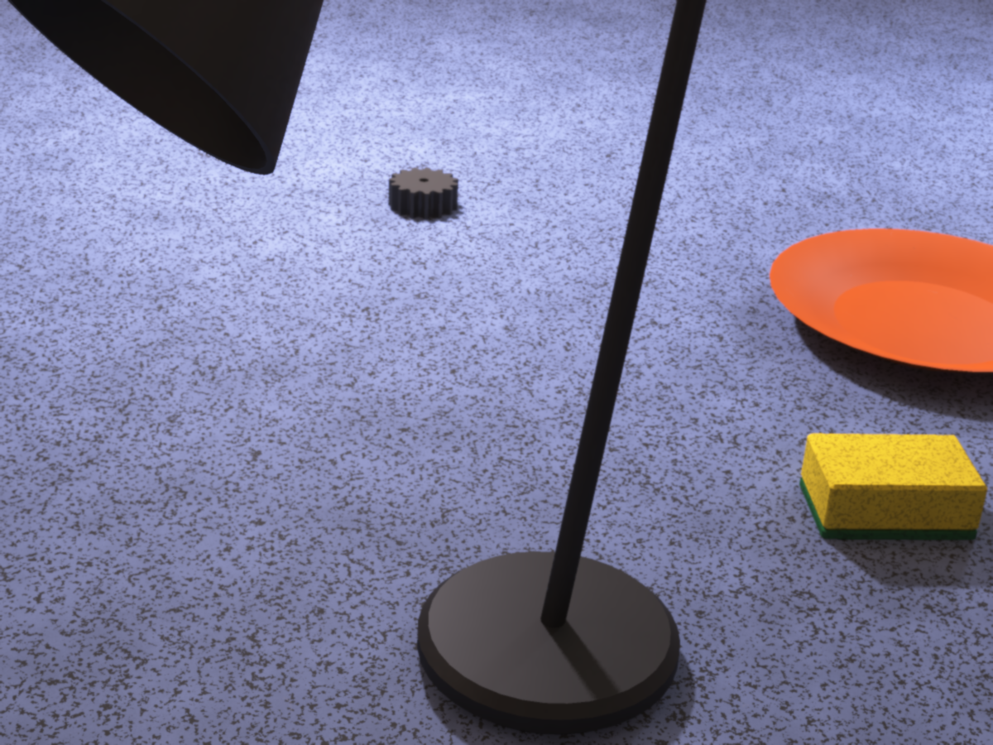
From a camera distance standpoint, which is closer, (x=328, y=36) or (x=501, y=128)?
(x=501, y=128)

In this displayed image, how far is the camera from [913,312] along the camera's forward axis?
1.078 metres

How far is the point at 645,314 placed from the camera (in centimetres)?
106.3

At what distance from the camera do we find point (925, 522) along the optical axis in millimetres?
834

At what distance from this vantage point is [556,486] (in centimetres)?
87.0

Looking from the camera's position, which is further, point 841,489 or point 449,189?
point 449,189

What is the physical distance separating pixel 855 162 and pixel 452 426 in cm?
57.8

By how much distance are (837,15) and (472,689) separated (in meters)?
1.251

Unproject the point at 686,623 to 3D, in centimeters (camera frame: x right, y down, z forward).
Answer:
(9.4, 12.4, 76.7)

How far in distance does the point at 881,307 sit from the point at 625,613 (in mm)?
429

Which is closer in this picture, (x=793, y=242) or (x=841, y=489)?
(x=841, y=489)

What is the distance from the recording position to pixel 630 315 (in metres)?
0.677

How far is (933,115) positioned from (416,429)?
0.762m

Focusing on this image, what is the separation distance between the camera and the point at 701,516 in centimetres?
85.0

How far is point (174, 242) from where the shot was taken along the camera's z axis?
1128 millimetres

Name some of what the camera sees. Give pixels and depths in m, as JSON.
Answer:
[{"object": "gear", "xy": [423, 193], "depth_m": 1.180}]

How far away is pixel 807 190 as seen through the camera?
127.8 centimetres

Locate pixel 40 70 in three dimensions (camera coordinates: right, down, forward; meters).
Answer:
(-0.424, -0.281, 1.447)
